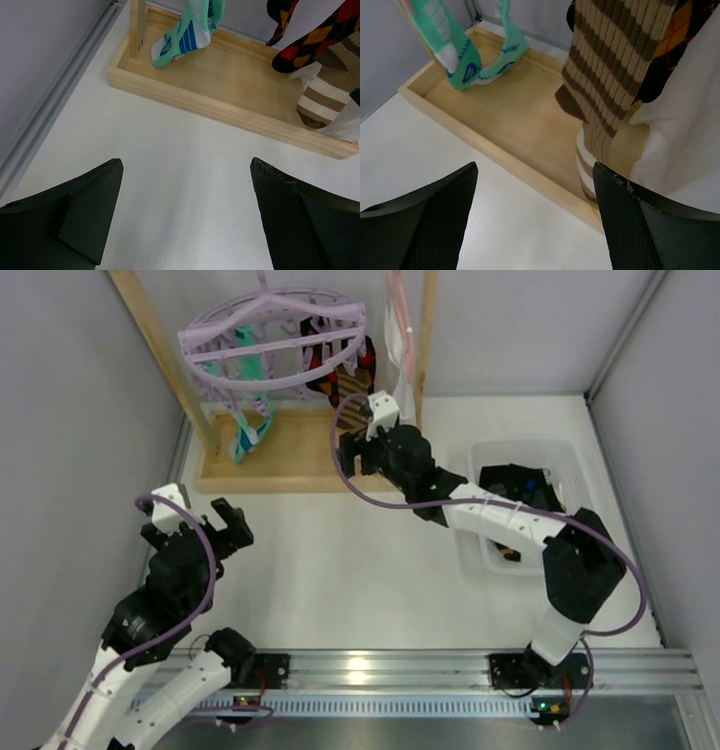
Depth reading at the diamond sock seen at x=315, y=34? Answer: about 45.4cm
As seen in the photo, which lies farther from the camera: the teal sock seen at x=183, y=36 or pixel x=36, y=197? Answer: the teal sock seen at x=183, y=36
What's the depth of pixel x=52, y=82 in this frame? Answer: about 49.4cm
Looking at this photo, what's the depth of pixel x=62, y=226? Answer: about 8.1cm
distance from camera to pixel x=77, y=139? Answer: about 42.0cm
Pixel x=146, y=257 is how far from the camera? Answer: about 35.9cm
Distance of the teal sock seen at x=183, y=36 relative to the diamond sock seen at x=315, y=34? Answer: about 28.1cm
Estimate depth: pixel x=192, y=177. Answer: about 43.1cm
